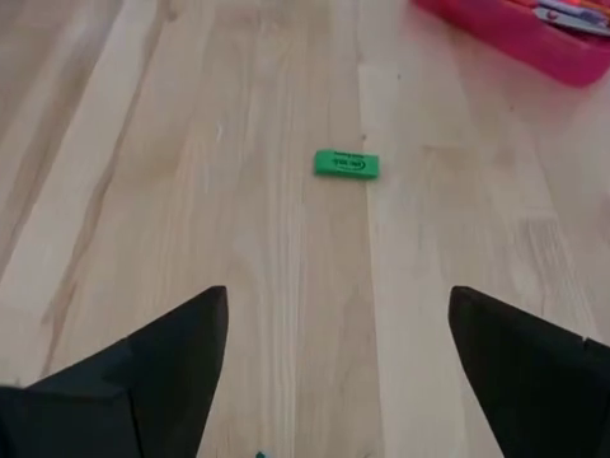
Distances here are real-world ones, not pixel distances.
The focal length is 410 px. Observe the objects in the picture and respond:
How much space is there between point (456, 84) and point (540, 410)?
35.2 cm

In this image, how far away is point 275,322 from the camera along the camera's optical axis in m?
0.248

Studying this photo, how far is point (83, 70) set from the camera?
355mm

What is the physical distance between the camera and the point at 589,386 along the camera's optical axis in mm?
62

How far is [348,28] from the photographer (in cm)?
40.6

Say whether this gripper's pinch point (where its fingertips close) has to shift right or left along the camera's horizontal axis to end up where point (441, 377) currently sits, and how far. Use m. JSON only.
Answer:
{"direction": "right", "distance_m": 0.070}

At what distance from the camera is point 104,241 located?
270 mm

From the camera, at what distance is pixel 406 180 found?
1.017 ft

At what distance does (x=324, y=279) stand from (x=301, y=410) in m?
0.080

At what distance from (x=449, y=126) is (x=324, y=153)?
0.113 m

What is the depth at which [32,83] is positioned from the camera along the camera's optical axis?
344 mm

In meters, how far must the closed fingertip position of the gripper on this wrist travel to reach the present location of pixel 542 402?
0.051

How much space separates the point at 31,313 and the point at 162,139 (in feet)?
0.500

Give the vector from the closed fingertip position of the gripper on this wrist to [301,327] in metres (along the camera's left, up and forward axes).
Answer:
(0.011, -0.040, 0.138)

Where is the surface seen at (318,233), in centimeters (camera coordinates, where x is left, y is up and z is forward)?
(-0.9, -0.3, 28.2)

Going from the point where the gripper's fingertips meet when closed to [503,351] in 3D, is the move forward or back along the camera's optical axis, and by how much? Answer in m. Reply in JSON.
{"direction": "back", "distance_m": 0.027}

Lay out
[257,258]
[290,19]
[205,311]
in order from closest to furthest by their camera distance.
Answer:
[205,311] → [257,258] → [290,19]

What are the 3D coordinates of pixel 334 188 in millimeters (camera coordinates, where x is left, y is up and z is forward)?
(-22, 29, 302)

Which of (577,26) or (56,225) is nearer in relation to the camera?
(56,225)

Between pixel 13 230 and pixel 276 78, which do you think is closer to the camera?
pixel 13 230

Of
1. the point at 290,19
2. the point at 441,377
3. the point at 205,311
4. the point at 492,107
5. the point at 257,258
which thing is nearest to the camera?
the point at 205,311

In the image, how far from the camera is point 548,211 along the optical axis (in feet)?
0.992

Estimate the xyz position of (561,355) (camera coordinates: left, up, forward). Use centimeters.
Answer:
(-4.2, -2.1, 6.8)

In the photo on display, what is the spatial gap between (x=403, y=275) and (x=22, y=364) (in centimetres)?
23.2

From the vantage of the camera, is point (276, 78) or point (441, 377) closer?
point (441, 377)

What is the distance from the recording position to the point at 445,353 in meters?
0.244

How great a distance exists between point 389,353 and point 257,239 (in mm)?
110
